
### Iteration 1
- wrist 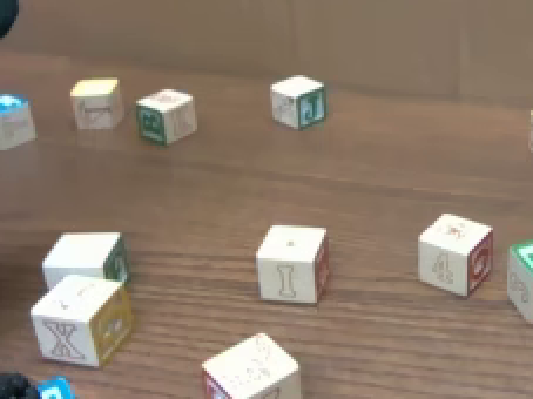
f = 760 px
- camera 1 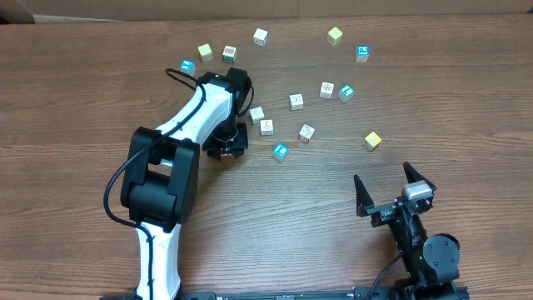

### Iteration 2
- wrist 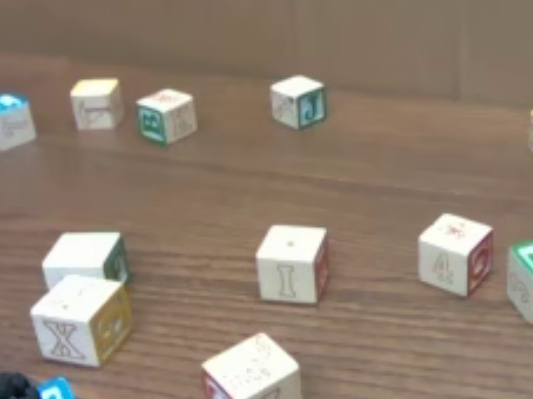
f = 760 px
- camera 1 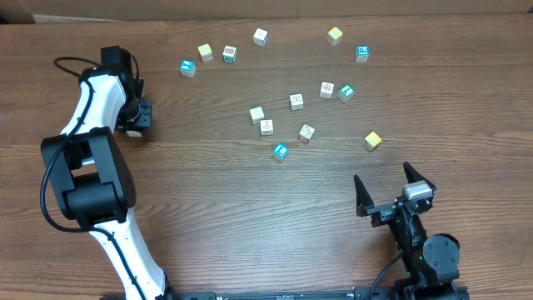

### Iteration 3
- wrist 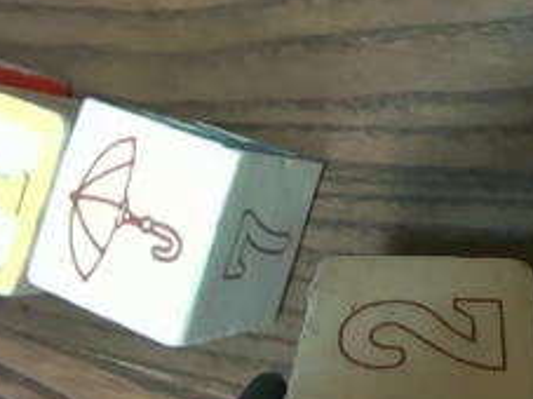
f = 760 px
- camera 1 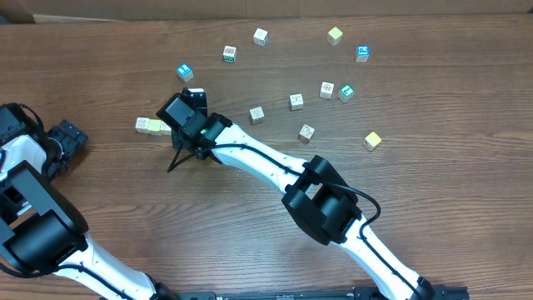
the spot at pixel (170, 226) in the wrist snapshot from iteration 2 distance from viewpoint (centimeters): 49.8
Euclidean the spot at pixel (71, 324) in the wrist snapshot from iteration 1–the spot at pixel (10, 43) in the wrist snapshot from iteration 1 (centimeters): 54.0
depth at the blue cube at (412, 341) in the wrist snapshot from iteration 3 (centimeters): 9.3
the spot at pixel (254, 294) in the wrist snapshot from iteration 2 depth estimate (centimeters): 42.7
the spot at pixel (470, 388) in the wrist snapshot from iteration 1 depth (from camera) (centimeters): 34.3
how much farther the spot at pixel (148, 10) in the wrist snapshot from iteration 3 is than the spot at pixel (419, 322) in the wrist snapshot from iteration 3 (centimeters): 6.4
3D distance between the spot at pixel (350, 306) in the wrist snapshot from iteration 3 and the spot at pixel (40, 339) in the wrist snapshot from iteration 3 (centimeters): 8.8
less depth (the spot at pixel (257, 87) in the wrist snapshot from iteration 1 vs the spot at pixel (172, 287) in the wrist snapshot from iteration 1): spot at pixel (172, 287) in the wrist snapshot from iteration 1
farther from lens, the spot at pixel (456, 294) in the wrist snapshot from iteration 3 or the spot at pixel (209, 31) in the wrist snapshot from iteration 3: spot at pixel (209, 31) in the wrist snapshot from iteration 3
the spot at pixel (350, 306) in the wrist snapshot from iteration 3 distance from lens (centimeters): 10.0
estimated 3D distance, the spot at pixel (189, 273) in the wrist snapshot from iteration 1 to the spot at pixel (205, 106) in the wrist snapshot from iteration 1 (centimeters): 23.7
